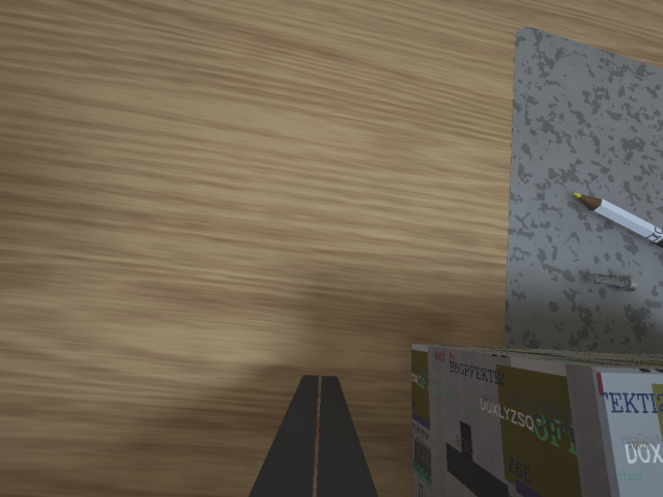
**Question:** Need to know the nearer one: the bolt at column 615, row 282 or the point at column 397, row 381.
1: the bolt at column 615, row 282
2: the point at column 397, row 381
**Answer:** 2

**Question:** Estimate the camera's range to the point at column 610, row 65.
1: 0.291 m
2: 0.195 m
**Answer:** 2

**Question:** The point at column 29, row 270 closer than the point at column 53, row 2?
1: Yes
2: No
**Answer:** 1

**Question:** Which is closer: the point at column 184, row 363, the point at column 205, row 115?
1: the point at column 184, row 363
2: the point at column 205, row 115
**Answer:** 1

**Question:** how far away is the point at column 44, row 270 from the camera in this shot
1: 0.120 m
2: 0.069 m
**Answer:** 1

